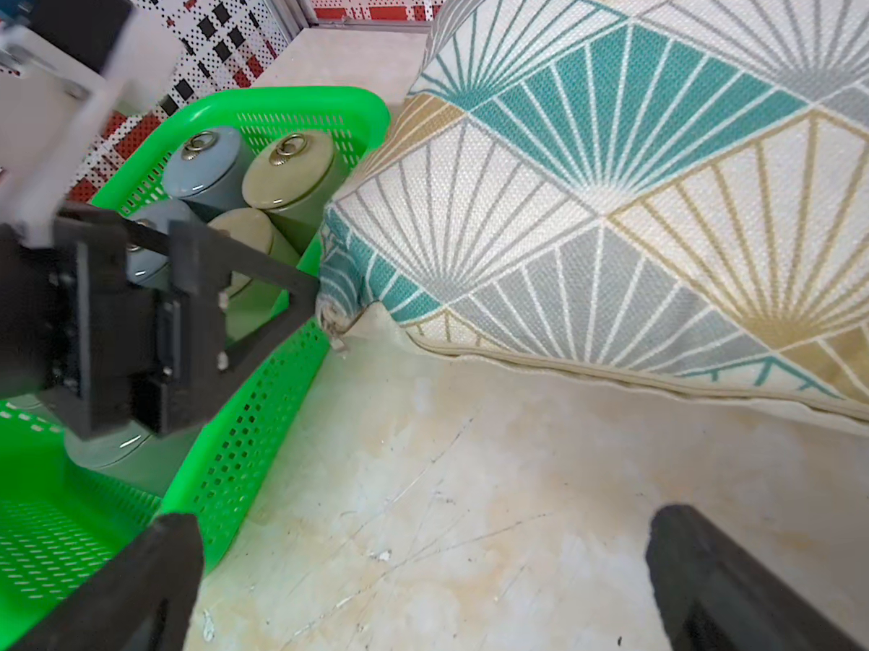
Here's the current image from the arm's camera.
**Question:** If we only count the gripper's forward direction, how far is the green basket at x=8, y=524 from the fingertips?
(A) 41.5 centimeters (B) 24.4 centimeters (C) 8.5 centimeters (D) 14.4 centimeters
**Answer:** D

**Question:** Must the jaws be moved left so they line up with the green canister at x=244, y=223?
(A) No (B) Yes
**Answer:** B

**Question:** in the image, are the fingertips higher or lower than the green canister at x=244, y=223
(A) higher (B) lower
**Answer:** B

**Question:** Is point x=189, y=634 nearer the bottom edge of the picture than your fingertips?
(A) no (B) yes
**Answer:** B

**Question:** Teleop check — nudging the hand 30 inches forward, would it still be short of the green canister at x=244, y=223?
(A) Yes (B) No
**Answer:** B

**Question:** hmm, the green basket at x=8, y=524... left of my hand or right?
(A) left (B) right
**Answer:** A

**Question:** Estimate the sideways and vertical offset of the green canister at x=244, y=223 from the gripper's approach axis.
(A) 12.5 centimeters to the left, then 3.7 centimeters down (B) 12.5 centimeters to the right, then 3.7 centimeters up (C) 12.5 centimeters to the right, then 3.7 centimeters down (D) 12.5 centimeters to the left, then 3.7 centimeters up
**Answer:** A

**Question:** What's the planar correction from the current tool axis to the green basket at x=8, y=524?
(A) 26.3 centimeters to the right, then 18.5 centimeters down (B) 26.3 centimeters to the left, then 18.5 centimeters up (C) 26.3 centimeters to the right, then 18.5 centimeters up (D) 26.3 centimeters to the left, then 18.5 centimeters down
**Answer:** D

